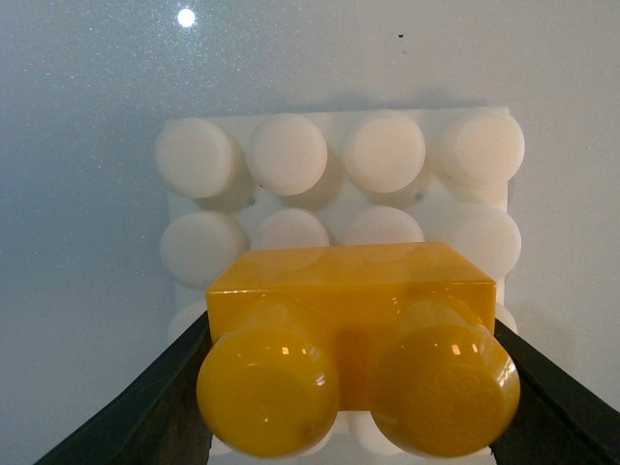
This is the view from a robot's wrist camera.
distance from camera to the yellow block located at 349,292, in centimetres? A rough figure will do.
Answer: Estimated at 8 centimetres.
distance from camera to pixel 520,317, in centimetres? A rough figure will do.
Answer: Estimated at 15 centimetres.
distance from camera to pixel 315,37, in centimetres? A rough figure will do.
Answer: Estimated at 14 centimetres.
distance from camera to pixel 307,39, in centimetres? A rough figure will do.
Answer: Estimated at 14 centimetres.
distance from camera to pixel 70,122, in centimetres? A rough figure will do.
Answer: Estimated at 15 centimetres.
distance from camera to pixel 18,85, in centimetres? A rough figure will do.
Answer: Estimated at 15 centimetres.
